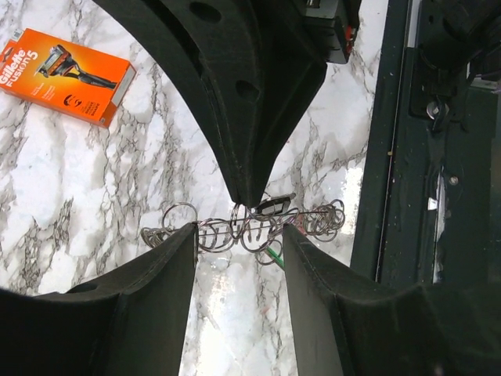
<question>Which way to the orange Gillette box at (x=75, y=80) from the tool tip, left or right?</question>
<answer>Left.</answer>
<question>Please tell me the depth of the orange Gillette box at (x=75, y=80) as seen from the camera. [cm] Write numbers in words.</question>
<answer>Forty-three centimetres.</answer>
